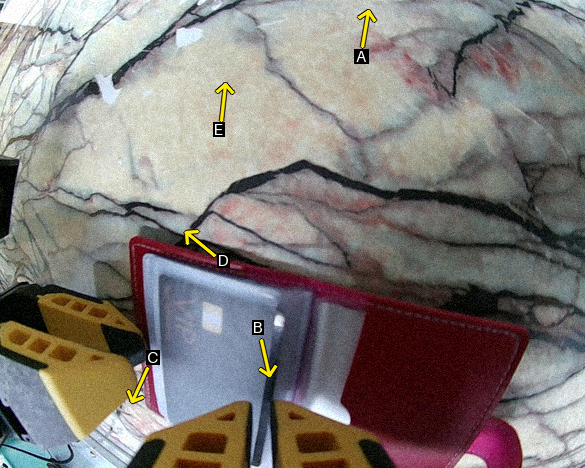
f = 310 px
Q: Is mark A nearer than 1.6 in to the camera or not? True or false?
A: False
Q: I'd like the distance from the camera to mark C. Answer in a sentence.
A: Mark C is at a depth of 6.5 in.
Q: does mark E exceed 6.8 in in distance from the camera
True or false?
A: False
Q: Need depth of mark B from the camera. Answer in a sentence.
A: From the viewpoint of this photo, mark B is 3.9 in away.
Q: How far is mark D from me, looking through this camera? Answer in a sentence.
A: From where the picture was taken, mark D is about 4.7 in away.
